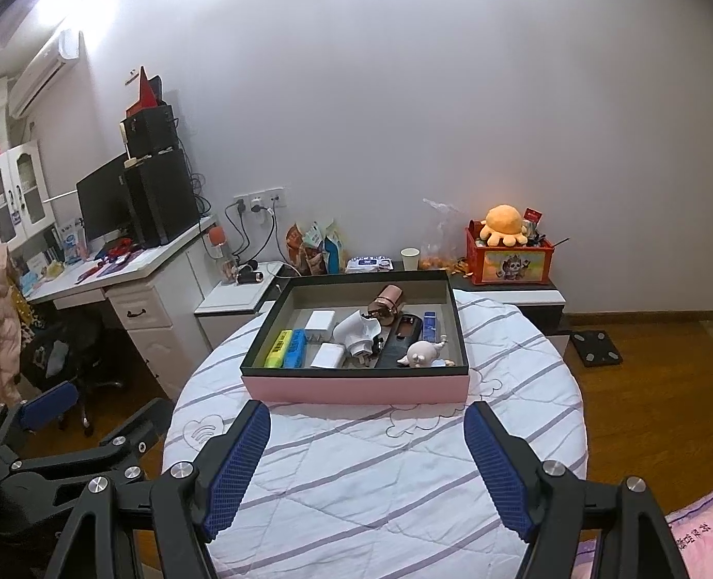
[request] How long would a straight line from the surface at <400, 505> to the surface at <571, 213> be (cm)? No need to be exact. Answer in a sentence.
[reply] I'd say 142 centimeters.
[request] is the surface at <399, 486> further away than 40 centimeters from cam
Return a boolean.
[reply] False
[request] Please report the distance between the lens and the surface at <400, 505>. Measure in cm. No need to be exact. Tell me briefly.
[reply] Approximately 25 centimeters.
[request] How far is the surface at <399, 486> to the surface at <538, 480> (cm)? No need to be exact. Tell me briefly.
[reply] Straight line: 25 centimeters.
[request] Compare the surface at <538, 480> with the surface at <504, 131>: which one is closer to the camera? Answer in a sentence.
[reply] The surface at <538, 480> is nearer the lens.
